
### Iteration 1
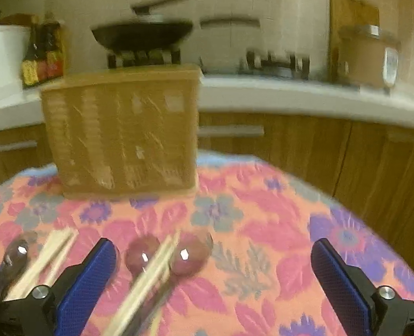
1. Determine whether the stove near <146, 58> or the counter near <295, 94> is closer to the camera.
The counter
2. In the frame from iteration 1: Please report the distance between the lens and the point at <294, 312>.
156 mm

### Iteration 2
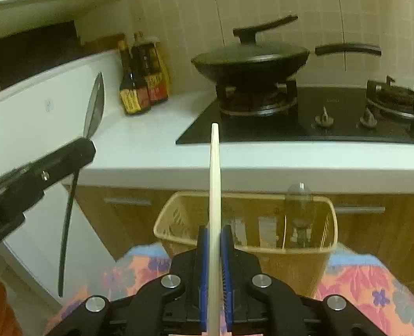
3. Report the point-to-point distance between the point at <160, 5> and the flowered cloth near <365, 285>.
1066 mm
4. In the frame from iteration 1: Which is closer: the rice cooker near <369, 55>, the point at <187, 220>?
The point at <187, 220>

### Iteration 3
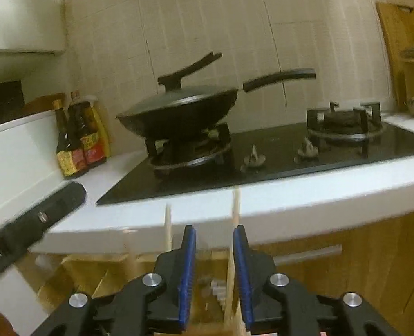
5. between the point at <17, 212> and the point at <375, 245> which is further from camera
The point at <17, 212>
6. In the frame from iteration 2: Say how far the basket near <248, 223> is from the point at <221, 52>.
456 mm
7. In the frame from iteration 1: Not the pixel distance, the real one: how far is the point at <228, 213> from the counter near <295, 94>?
290 mm

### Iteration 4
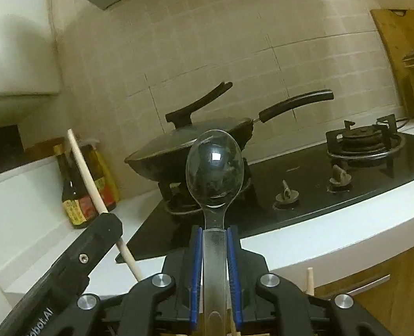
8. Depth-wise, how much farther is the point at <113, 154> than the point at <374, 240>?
651 mm
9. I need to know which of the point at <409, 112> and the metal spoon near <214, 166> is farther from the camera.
The point at <409, 112>
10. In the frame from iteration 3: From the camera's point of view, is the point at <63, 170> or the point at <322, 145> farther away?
The point at <63, 170>
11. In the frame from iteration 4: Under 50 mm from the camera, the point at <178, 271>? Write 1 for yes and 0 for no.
0

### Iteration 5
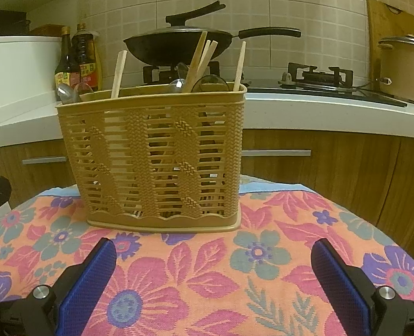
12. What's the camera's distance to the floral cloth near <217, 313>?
161 mm
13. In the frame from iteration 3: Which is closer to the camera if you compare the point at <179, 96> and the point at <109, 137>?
The point at <179, 96>
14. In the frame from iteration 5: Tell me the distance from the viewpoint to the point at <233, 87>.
242 mm
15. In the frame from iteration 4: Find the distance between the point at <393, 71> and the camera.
672 mm
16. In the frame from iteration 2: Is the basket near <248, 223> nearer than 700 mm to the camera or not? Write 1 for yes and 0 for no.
1
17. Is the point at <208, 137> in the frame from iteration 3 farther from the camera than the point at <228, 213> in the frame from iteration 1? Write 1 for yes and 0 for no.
1
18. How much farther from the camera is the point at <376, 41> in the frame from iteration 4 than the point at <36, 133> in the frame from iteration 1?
242 mm
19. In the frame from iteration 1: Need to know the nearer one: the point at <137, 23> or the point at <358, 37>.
The point at <137, 23>
